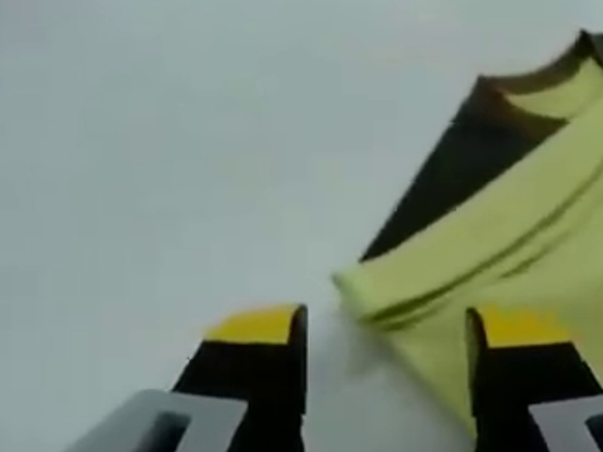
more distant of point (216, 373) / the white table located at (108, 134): The white table located at (108, 134)
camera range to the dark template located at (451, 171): 17.6 cm
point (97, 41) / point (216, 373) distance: 30.5 cm
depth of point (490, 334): 8.9 cm
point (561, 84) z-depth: 19.8 cm
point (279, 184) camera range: 18.9 cm
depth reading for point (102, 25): 28.9 cm
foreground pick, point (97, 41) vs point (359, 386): Point (359, 386)
